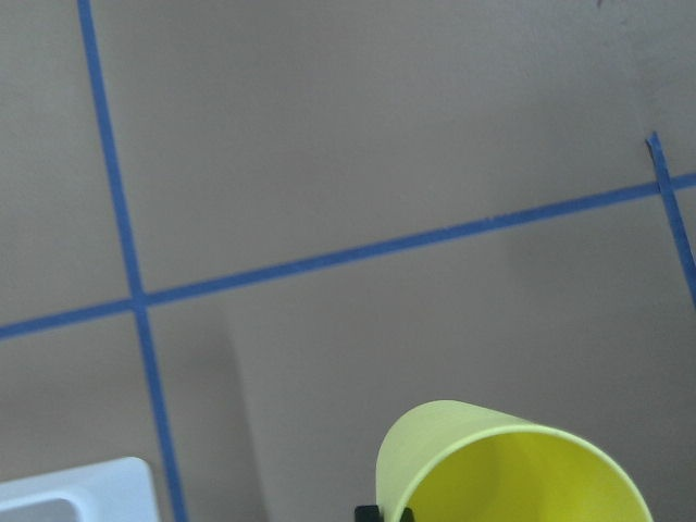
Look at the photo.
[request] Find the depth of point (480, 424). [inches]
[reply] 7.2 inches
[request] What's the range from the camera to point (216, 386) (inches)?
[reply] 14.3 inches
[request] what depth is point (145, 420) at
[inches]
[reply] 14.3 inches
[request] Check whether the distance from the camera to point (269, 225) exceeds 30 inches. (yes/no)
[reply] no
[request] Estimate how far from the lens point (48, 308) is. [inches]
[reply] 14.6 inches
[request] In this picture, how far from the camera is point (287, 249) (inches)?
[reply] 14.7 inches
[request] Tell me the distance from the camera to point (202, 240). [inches]
[reply] 14.7 inches
